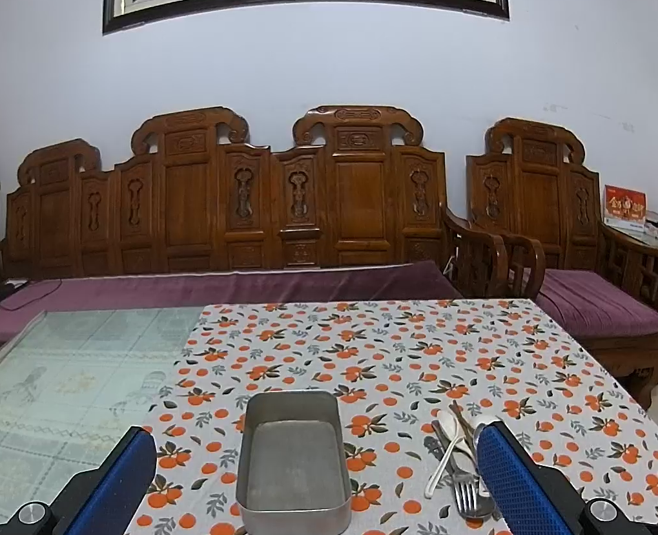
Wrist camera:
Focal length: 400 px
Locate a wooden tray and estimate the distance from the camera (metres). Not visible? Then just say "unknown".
unknown
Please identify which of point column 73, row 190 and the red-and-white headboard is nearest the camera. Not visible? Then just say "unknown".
unknown
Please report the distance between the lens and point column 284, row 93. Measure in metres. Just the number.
1.53
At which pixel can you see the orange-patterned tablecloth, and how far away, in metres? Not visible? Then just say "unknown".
column 382, row 368, 0.68 m
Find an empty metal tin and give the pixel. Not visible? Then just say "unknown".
column 295, row 468
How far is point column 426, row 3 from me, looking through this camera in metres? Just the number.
1.40
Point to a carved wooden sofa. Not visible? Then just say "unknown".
column 227, row 220
